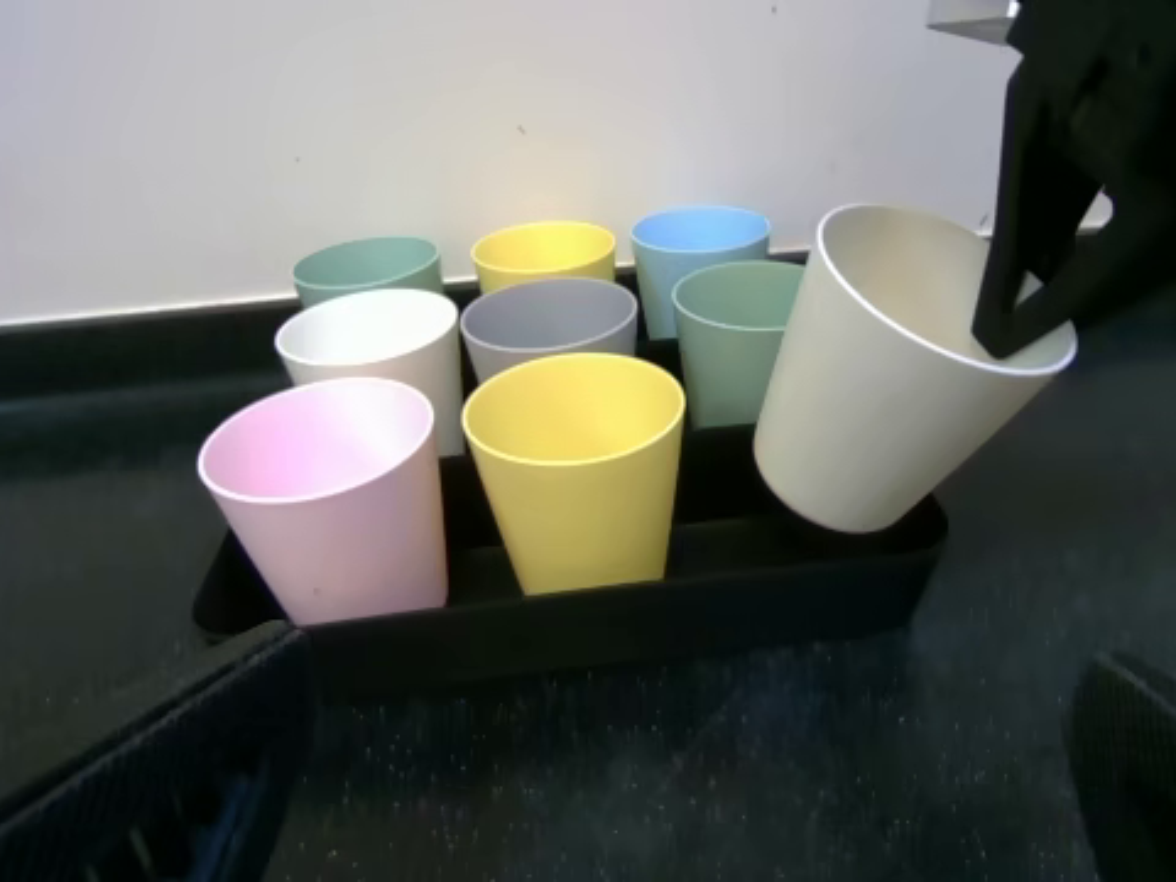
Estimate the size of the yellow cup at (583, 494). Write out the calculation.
Real size ≈ 8.4 cm
Edges: (567, 357), (595, 583)
Size in the image = √((595 - 567)² + (583 - 357)²) = 228 px
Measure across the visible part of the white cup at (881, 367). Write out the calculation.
Real size ≈ 7.0 cm
Edges: (802, 289), (969, 455)
Size in the image = √((969 - 802)² + (455 - 289)²) = 235 px
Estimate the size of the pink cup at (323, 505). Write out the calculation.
Real size ≈ 8.6 cm
Edges: (308, 385), (339, 619)
Size in the image = √((339 - 308)² + (619 - 385)²) = 236 px
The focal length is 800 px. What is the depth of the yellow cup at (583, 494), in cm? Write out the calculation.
Distance = focal length × real size / size in the image = 800 × 8.4 / 228 = 29.5 cm
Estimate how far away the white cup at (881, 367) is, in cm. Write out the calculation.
Distance = focal length × real size / size in the image = 800 × 7.0 / 235 = 23.8 cm
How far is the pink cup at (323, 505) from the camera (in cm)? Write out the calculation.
Distance = focal length × real size / size in the image = 800 × 8.6 / 236 = 29.2 cm
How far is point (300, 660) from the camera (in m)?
0.096
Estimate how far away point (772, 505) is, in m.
0.352
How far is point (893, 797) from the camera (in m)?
0.239
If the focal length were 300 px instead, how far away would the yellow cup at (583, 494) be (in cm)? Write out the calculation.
Distance = focal length × real size / size in the image = 300 × 8.4 / 228 = 11.1 cm
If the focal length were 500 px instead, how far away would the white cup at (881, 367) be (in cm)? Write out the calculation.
Distance = focal length × real size / size in the image = 500 × 7.0 / 235 = 14.9 cm
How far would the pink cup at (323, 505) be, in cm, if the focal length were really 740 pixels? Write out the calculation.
Distance = focal length × real size / size in the image = 740 × 8.6 / 236 = 27.0 cm
